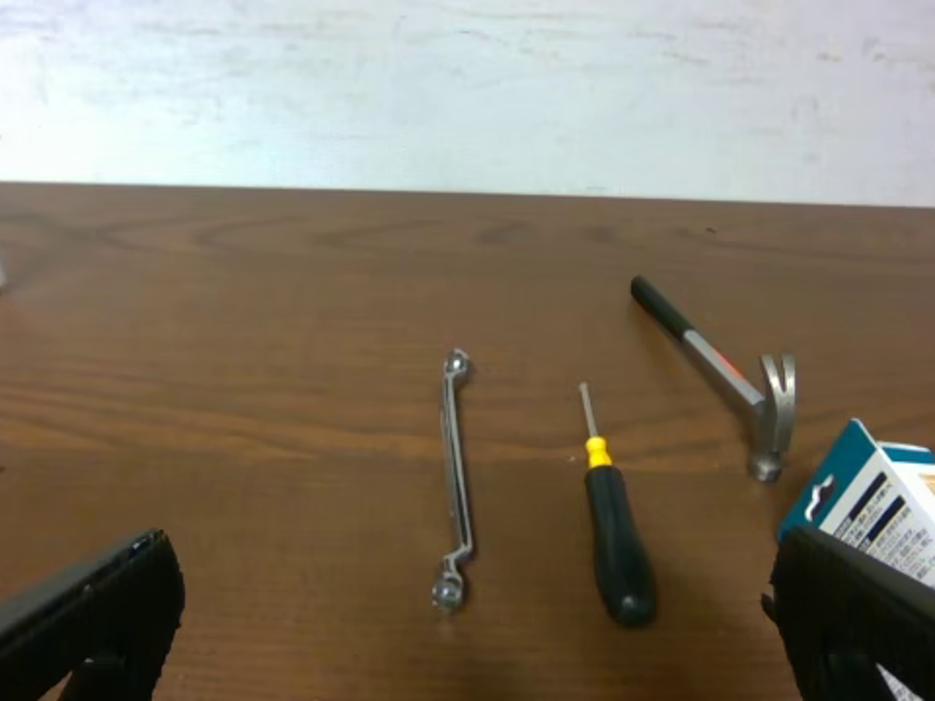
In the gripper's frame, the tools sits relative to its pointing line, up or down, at 12.5 centimeters down.
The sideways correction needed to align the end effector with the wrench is 0.6 centimeters left.
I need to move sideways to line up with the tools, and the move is 0.7 centimeters left.
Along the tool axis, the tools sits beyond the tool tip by 12.2 centimeters.
